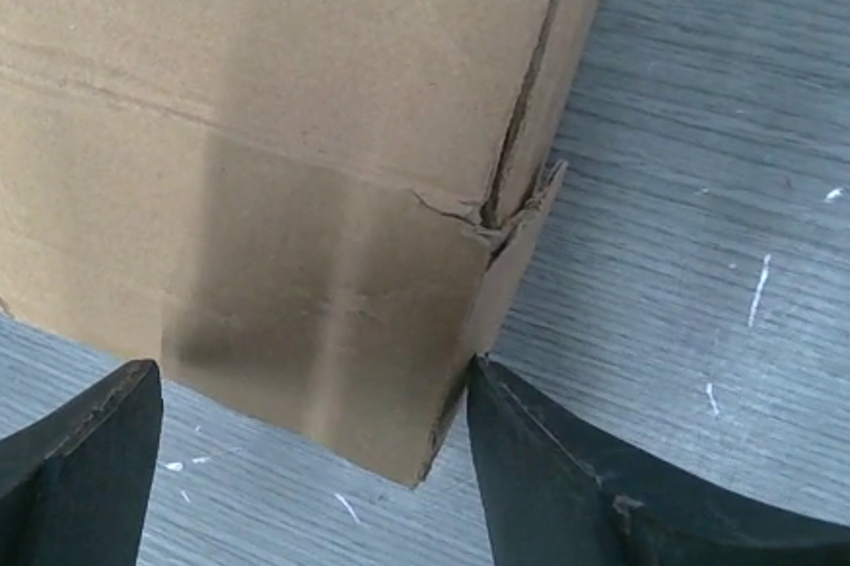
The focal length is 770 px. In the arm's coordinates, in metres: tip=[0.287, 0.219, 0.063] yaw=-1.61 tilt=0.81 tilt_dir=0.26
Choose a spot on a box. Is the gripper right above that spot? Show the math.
Box: at (187, 86)
Where the gripper would land: (309, 371)
Gap right in the picture ≈ -0.024 m
Gap up in the picture ≈ 0.056 m
Picture right, in the arm's axes = (cos(yaw), sin(yaw)) = (cos(-1.61), sin(-1.61)) = (-0.039, -0.999)
Picture up, in the arm's axes = (-sin(yaw), cos(yaw)) = (0.999, -0.039)
Move = gap right × picture right + gap up × picture up = -0.024 × (-0.039, -0.999) + 0.056 × (0.999, -0.039) = (0.057, 0.022) m
Target = tip + move = (0.287, 0.219) + (0.057, 0.022) = (0.344, 0.241) m
Length of the move = √(0.057² + 0.022²) = 0.061 m
Lined up (within 0.02 m)? 0.061 ≥ 0.02, so no
